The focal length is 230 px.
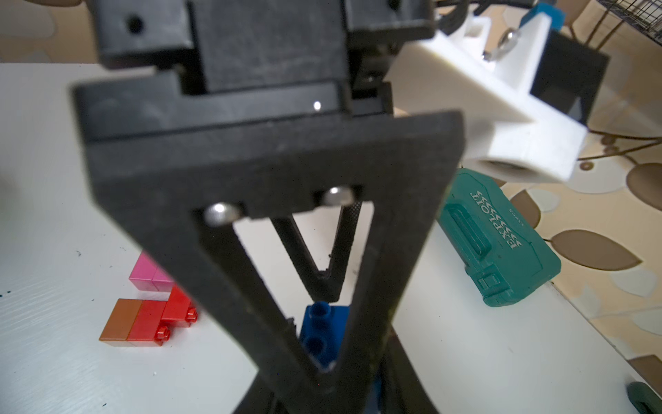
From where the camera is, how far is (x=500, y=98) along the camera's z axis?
0.081 meters

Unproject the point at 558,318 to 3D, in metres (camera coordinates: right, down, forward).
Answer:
(0.418, 0.201, 0.433)

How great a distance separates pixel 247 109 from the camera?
0.044 meters

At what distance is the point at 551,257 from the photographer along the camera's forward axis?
17.25 inches

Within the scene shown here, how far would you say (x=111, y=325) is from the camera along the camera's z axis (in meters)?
0.204

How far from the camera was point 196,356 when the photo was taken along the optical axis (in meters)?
0.230

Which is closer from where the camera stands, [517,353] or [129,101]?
[129,101]

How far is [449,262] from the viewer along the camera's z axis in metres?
0.419

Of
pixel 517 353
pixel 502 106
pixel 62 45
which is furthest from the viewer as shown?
pixel 62 45

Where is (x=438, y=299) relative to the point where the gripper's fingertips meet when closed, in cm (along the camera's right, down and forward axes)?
(16.3, 9.1, 27.1)

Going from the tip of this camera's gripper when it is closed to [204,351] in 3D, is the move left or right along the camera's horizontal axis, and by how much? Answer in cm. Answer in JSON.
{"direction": "left", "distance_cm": 13.3}

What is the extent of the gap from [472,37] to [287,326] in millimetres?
104

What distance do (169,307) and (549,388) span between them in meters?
0.518

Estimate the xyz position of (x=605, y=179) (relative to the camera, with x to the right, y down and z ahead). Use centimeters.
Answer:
(46.9, -3.8, 40.0)

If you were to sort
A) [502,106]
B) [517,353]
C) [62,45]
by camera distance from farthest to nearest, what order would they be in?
1. [62,45]
2. [517,353]
3. [502,106]

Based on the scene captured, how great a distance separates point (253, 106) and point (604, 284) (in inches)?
26.81

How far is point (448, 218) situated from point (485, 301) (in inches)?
5.52

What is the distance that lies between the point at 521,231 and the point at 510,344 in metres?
0.199

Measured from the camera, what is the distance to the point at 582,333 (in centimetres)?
43.0

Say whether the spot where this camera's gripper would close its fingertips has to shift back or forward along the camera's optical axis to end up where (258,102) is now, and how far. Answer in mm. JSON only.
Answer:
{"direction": "back", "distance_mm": 51}

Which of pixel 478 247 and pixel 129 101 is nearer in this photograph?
pixel 129 101

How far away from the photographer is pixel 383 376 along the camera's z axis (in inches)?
2.96

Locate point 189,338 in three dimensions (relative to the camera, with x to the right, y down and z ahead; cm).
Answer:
(-14.8, 12.9, 23.6)

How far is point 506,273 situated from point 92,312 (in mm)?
529

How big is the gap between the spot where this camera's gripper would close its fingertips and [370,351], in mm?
42

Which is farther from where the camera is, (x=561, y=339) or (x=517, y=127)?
(x=561, y=339)

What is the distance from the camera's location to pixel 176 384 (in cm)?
21.4
